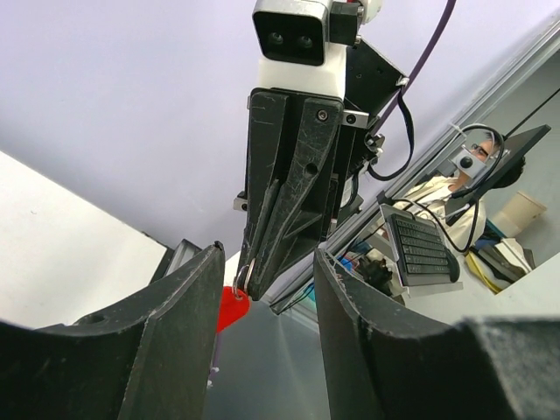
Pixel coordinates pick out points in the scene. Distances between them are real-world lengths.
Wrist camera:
<question>How far from the spot at pixel x=283, y=383 is the spot at pixel x=428, y=372?</question>
<answer>My estimate is 0.780 m.</answer>
<question>What's the range from the camera to the spot at pixel x=143, y=249?</question>
<answer>0.751 m, roughly.</answer>
<question>Work out how far the spot at pixel x=131, y=338 is from the spot at pixel x=460, y=26.</question>
<answer>It comes to 0.743 m.</answer>
<question>I want to know how far the spot at pixel x=283, y=383 is from the camera.</question>
<answer>The camera is 0.739 m from the spot at pixel x=283, y=383.</answer>
<question>Compared with the spot at pixel x=437, y=285, is the spot at pixel x=131, y=338 closer to the camera? Yes or no?</question>
<answer>Yes</answer>
<question>Quick one: depth of the spot at pixel x=444, y=37?</question>
<answer>Looks like 0.617 m.</answer>
<question>What's the distance from my viewpoint to the spot at pixel x=460, y=26?</question>
<answer>Around 0.608 m.</answer>
<question>Is the spot at pixel x=428, y=372 out past 0.019 m from the camera? Yes or no?</question>
<answer>Yes</answer>
